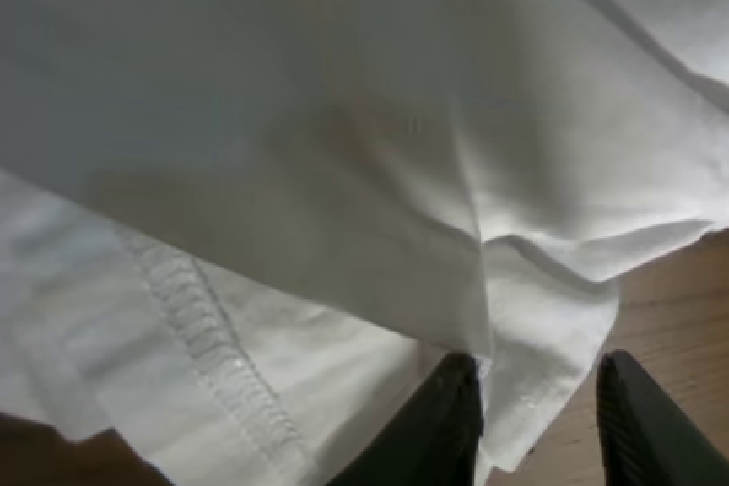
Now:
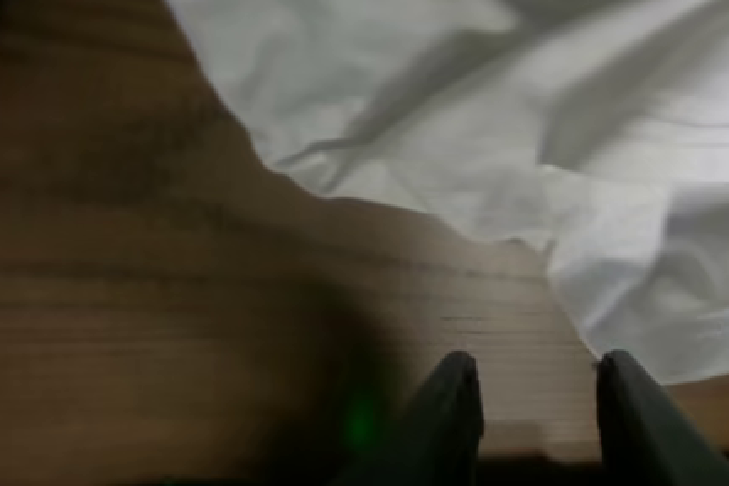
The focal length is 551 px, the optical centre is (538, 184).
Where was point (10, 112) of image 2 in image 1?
out of view
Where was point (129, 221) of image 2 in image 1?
out of view
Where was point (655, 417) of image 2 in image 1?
on the gripper
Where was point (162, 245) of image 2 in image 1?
out of view
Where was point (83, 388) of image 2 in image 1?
out of view
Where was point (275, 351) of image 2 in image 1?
out of view
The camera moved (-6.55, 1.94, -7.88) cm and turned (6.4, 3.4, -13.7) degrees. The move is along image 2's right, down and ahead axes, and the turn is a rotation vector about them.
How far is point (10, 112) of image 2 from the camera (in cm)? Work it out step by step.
Match in image 1: out of view, so can't triangulate
Estimated depth ≈ 15.9 cm
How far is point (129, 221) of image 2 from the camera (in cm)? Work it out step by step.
Match in image 1: out of view, so can't triangulate
Estimated depth ≈ 18.0 cm
